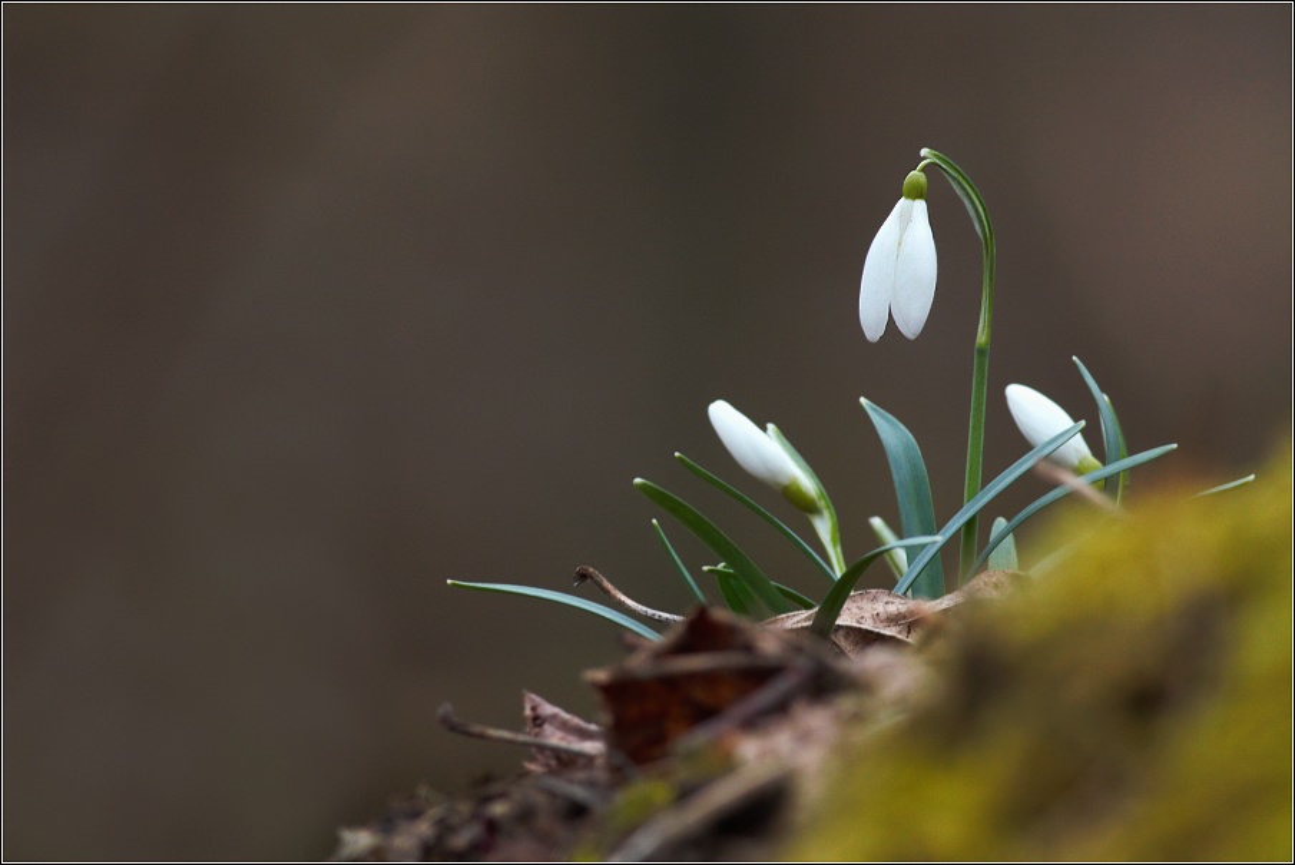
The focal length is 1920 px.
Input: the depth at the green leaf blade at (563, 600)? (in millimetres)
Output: 253
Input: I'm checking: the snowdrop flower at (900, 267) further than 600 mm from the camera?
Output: no
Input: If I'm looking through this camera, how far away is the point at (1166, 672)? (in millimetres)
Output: 152
